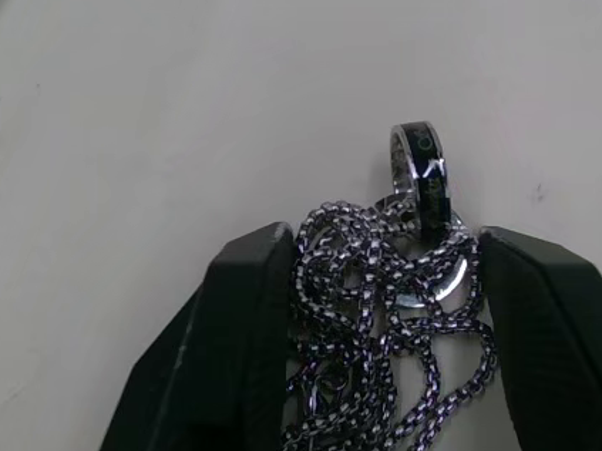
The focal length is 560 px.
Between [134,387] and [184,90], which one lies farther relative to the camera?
[184,90]

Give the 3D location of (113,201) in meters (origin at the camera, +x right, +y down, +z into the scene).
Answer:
(-0.040, -0.005, 0.121)

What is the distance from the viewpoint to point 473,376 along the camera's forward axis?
0.10 meters

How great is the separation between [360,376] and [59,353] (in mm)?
57

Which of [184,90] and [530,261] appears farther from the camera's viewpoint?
[184,90]

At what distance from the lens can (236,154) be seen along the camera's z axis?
123mm

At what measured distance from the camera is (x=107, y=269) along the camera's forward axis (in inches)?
4.52

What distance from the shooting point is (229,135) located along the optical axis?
4.91 inches

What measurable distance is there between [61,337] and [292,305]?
45mm

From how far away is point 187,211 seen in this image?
119 mm

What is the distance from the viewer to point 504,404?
103 mm

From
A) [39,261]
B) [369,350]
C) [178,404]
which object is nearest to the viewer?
[178,404]

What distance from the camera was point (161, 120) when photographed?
0.418ft

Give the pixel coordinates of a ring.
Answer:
[426,172]

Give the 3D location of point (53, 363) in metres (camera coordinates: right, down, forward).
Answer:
(-0.046, 0.025, 0.108)

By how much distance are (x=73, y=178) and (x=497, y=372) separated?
96mm

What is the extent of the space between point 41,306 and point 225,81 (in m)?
0.06

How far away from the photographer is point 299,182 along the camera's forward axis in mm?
121
